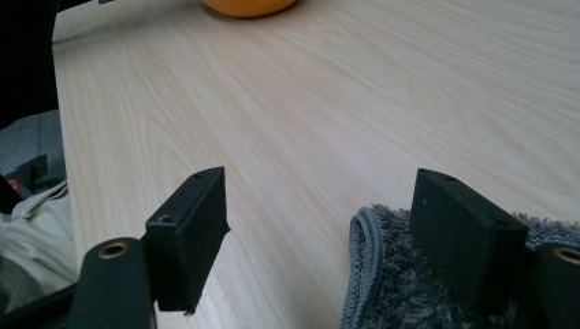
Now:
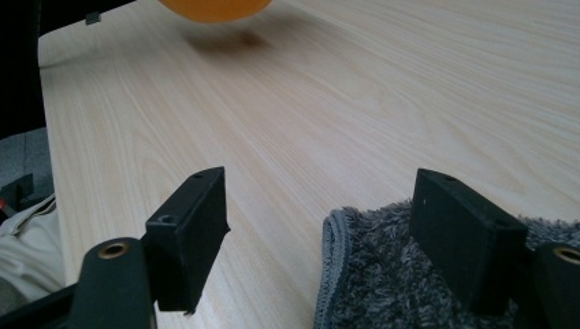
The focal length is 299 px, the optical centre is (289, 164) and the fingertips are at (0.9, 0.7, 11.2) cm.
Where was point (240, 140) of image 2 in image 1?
[258, 128]
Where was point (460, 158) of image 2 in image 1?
[499, 155]
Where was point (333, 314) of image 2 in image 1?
[364, 323]
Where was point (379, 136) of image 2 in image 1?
[409, 128]
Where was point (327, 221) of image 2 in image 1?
[356, 219]
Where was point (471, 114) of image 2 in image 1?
[511, 107]
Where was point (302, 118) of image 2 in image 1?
[326, 107]
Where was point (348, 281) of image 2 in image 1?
[381, 288]
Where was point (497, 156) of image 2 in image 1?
[541, 155]
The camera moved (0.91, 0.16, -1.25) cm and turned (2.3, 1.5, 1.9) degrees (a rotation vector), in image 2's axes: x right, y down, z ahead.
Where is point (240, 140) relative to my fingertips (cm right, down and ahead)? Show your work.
Match in image 1: (258, 128)
Lens distortion: small
With the camera's turn undone = (258, 128) rotated by (-2.3, -1.5, -1.9) degrees = (249, 141)
Shift in x = 249 − 240 = 9 px, too small to triangulate
Estimated depth ≈ 22.8 cm
Right of the camera = (x − centre x) × depth ÷ focal length = (240 − 289) × 22.8 ÷ 299 = -3.7 cm
Down from the camera = (y − centre y) × depth ÷ focal length = (140 − 164) × 22.8 ÷ 299 = -1.8 cm
From the fingertips = (right, down, depth) − fingertips = (-3.7, -1.8, 22.8) − (0.9, 0.7, 11.2) = (-4.6, -2.5, 11.6) cm
Between the fingers? no
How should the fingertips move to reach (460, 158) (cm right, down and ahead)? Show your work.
Match in image 1: (499, 155)
Lens distortion: small
With the camera's turn undone = (499, 155) rotated by (-2.3, -1.5, -1.9) degrees = (487, 160)
Shift in x = 487 − 460 = 27 px
Pixels from centre = 487 − 289 = 198 px
Depth = (focal length × move right − pixels from centre × move ahead) ÷ shift = (299 × 0.91 − 198 × (-1.25)) ÷ 27 = (272.09 − (-247.5)) ÷ 27 = 519.59 ÷ 27 = 19.2 cm
Right of the camera = (x − centre x) × depth ÷ focal length = (460 − 289) × 19.2 ÷ 299 = 11.0 cm
Down from the camera = (y − centre y) × depth ÷ focal length = (158 − 164) × 19.2 ÷ 299 = -0.4 cm
From the fingertips = (right, down, depth) − fingertips = (11.0, -0.4, 19.2) − (0.9, 0.7, 11.2) = (10.1, -1.1, 8.0) cm
Between the fingers? no
